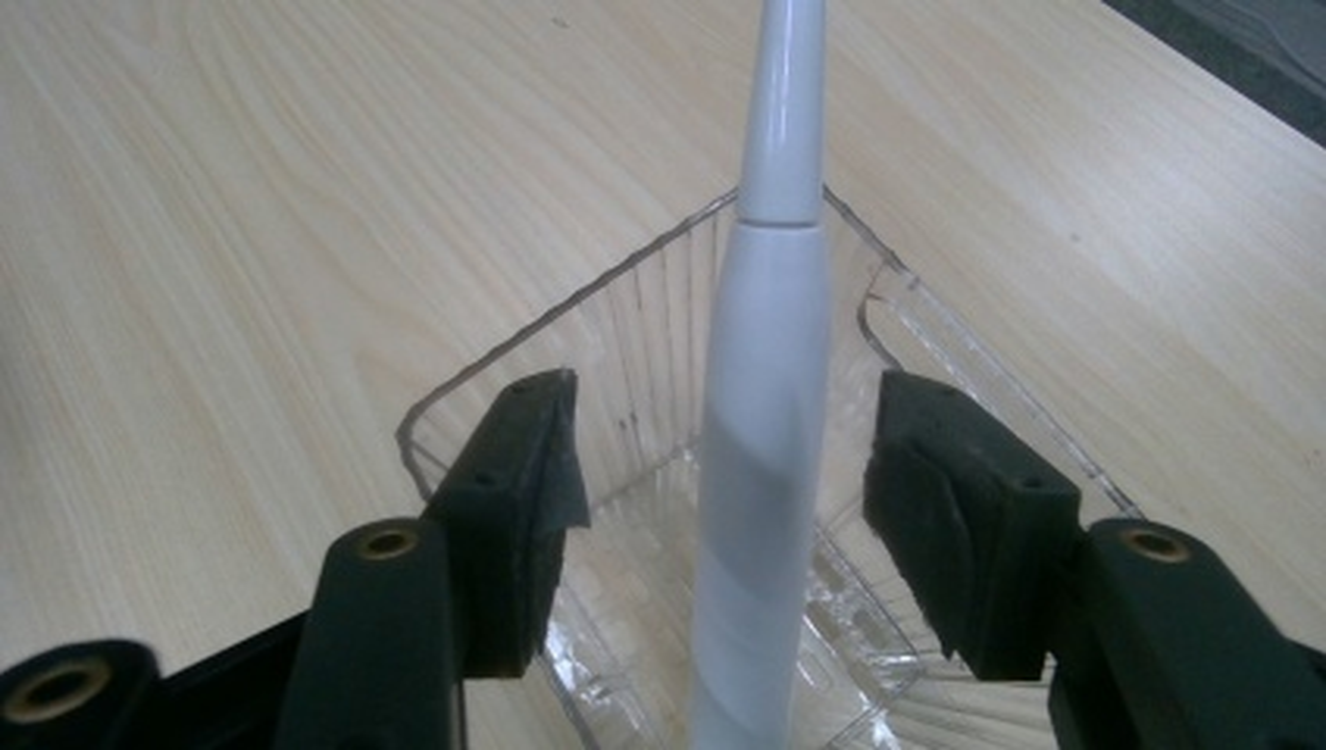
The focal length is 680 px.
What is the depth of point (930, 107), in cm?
28.5
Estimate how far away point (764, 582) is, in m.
0.130
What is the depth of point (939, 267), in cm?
25.5
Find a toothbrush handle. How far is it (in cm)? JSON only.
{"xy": [767, 389], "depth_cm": 11.9}
